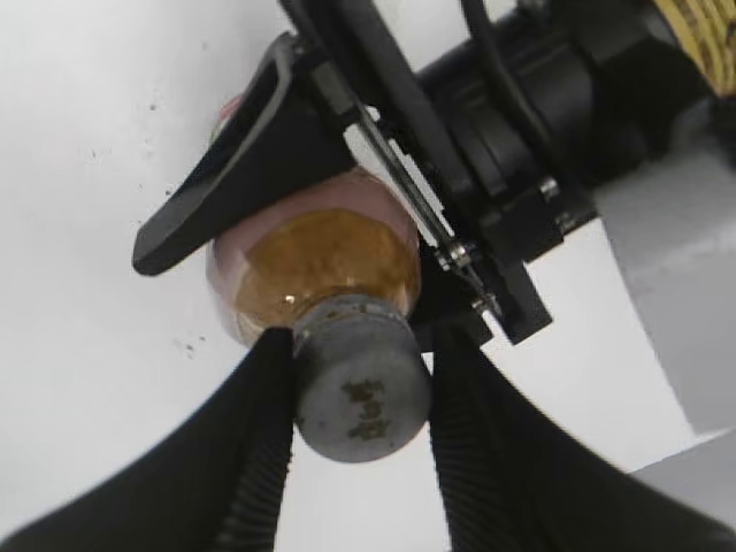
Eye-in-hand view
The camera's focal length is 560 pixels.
Input: Checking: how far is the grey-white cap at column 359, row 395 from my camera right now? Answer in a sentence.
Output: The grey-white cap at column 359, row 395 is at a depth of 107mm.
Input: Please estimate how far the grey-white cap at column 359, row 395 lies from the spot at pixel column 654, row 63. Answer in a sentence.
Output: The distance from the grey-white cap at column 359, row 395 to the spot at pixel column 654, row 63 is 96mm.
Input: The spot at pixel column 50, row 481 further away than the spot at pixel column 516, row 130?
Output: yes
Input: What is the direct line distance between the spot at pixel column 689, row 378 and the spot at pixel column 444, row 431? Answer in a sentence.
Output: A string stretched from the spot at pixel column 689, row 378 to the spot at pixel column 444, row 431 would measure 48mm.
Input: Can you measure the spot at pixel column 22, row 422 to the spot at pixel column 50, row 481? Answer in a sentence.
Output: The segment joining the spot at pixel column 22, row 422 and the spot at pixel column 50, row 481 has a length of 48mm.
Input: Work out how far the spot at pixel column 504, row 500 is from the spot at pixel column 516, row 130. Answer in a sentence.
Output: Between the spot at pixel column 504, row 500 and the spot at pixel column 516, row 130, the distance is 91mm.
Input: How much more distant from the viewpoint is the spot at pixel column 22, row 422 than the spot at pixel column 504, row 500? Answer in a sentence.
Output: Along the optical axis, the spot at pixel column 22, row 422 is offset behind the spot at pixel column 504, row 500 by 266mm.
